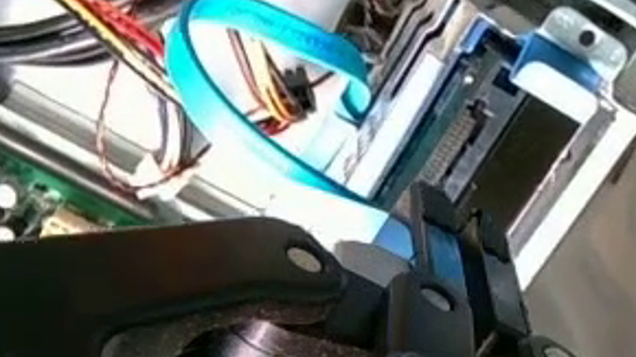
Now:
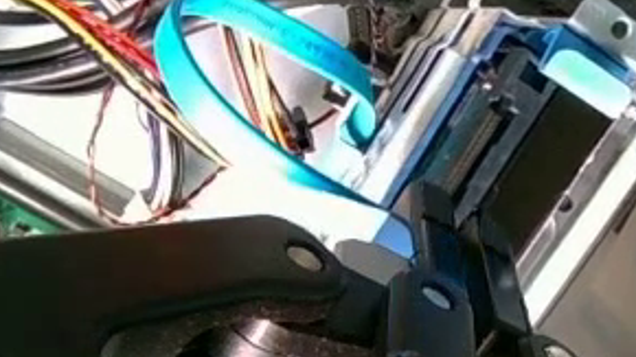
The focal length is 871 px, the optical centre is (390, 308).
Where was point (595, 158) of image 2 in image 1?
[567, 155]
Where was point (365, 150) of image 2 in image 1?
[359, 125]
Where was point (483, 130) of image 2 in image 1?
[461, 130]
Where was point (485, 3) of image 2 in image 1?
out of view
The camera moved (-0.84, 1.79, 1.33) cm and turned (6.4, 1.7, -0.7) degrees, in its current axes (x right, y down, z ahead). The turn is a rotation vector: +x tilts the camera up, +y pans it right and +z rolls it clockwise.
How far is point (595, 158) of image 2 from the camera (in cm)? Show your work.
Same point in image 1: (567, 155)
Lens distortion: small
Corrected for the turn = (567, 155) rotated by (-6.4, -1.7, 0.7) degrees = (539, 256)
Parallax in y = 256 - 158 = 98 px
Pixels from centre = 256 - 308 = -52 px
Depth = (focal length × move down - pixels from centre × move ahead) / parallax = (871 × 1.79 - (-52) × 1.33) / 98 = (1559.09 - (-69.16)) / 98 = 1628.25 / 98 = 16.6 cm
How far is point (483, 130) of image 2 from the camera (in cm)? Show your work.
Same point in image 1: (461, 130)
Lens distortion: small
Corrected for the turn = (461, 130) rotated by (-6.4, -1.7, 0.7) degrees = (436, 230)
Parallax in y = 230 - 130 = 100 px
Pixels from centre = 230 - 308 = -78 px
Depth = (focal length × move down - pixels from centre × move ahead) / parallax = (871 × 1.79 - (-78) × 1.33) / 100 = (1559.09 - (-103.74)) / 100 = 1662.83 / 100 = 16.6 cm
